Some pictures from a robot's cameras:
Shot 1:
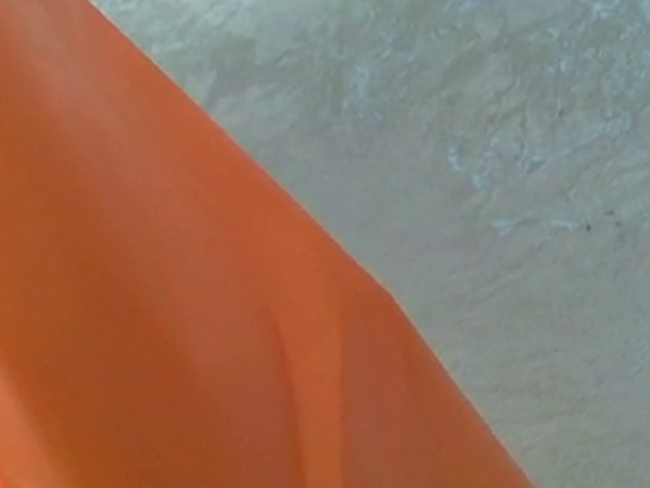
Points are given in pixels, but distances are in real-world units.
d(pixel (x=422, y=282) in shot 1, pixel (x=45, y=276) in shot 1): 0.199 m
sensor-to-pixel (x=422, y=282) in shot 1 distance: 0.258 m
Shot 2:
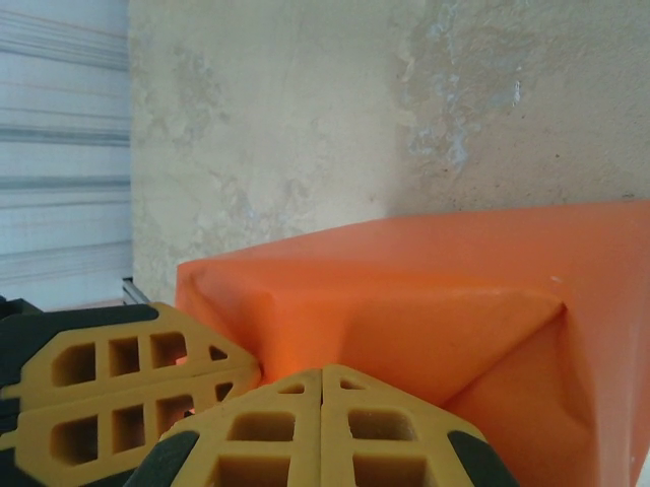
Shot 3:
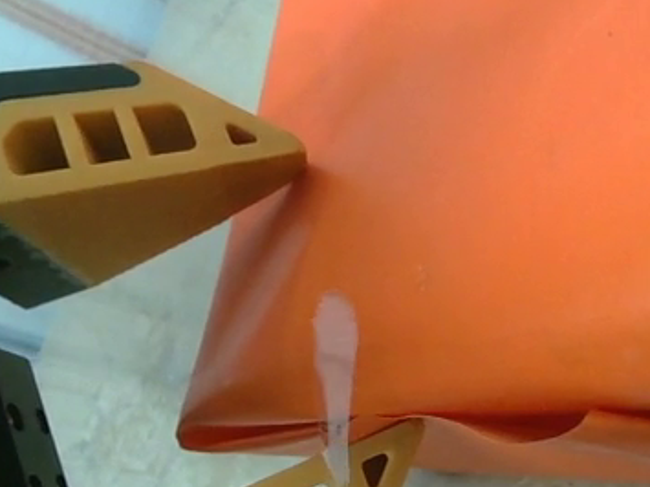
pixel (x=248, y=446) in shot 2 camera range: 0.060 m
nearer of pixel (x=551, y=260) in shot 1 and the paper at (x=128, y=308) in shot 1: The paper at (x=128, y=308) in shot 1
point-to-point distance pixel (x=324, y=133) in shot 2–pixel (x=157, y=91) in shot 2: 0.323 m
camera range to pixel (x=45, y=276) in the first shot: 0.066 m
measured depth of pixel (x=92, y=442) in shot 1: 0.065 m
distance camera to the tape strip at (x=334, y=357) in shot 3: 0.120 m
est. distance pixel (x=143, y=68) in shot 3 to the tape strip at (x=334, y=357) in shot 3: 0.068 m
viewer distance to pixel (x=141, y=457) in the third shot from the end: 0.068 m
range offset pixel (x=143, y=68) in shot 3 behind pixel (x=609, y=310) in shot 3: 0.062 m
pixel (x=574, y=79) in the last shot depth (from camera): 0.095 m
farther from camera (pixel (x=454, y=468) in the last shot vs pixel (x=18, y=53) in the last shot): Pixel (x=18, y=53) in the last shot
